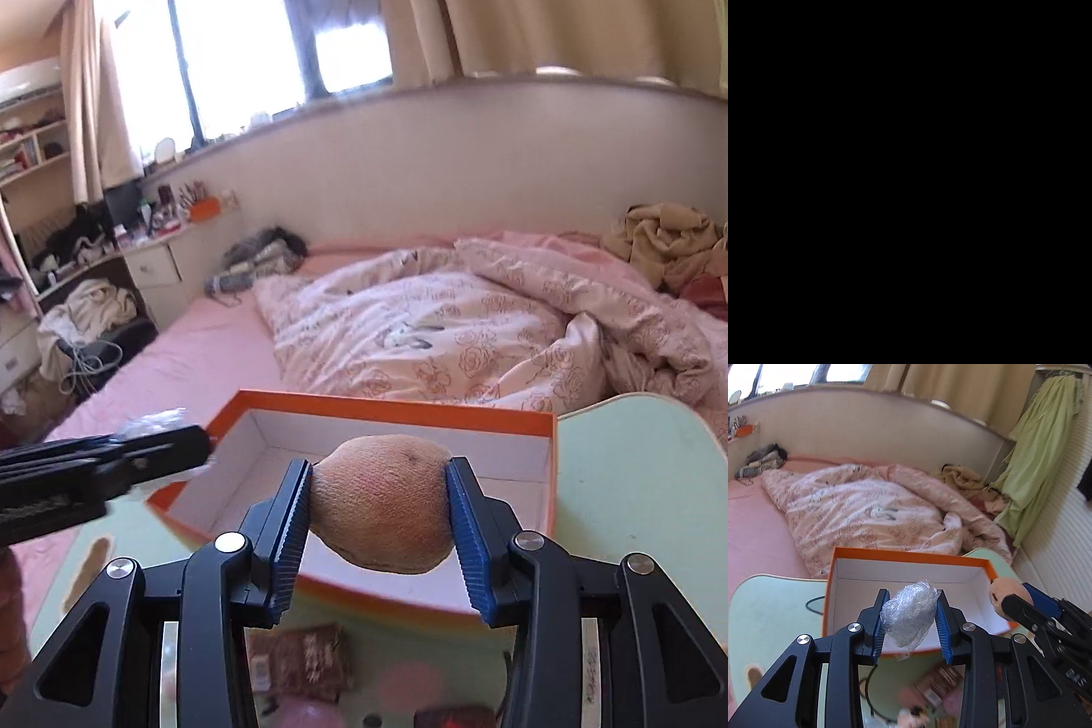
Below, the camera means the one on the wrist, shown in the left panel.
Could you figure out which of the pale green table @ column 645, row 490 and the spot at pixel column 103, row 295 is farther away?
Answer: the spot at pixel column 103, row 295
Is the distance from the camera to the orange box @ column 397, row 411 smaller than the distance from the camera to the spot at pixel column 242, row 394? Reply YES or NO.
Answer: YES
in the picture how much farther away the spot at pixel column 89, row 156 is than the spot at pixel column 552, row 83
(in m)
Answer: 0.607 meters
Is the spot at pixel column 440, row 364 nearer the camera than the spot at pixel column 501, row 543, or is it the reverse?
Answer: the spot at pixel column 501, row 543
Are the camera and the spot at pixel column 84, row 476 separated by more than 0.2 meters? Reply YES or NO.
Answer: NO
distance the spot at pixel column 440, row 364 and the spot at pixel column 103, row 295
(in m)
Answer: 1.848 meters
